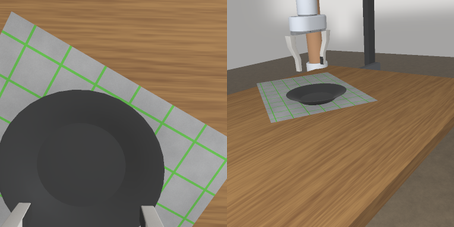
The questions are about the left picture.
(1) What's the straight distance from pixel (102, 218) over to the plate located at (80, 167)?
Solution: Roughly 5.6 centimeters.
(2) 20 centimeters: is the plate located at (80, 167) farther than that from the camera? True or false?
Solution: True.
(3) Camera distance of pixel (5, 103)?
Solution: It's roughly 24.9 centimeters from the lens.
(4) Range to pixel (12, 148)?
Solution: It's roughly 24.2 centimeters from the lens.
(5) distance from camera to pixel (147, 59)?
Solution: 24.5 centimeters from the camera.
